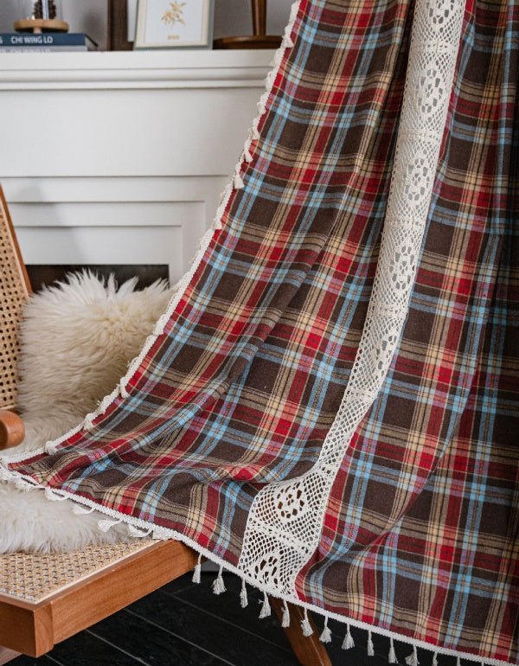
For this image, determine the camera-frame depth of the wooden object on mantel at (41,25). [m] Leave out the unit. 2.43
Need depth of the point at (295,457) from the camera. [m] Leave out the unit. 1.99
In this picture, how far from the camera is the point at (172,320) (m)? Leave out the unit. 2.17
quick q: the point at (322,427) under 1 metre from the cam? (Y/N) N
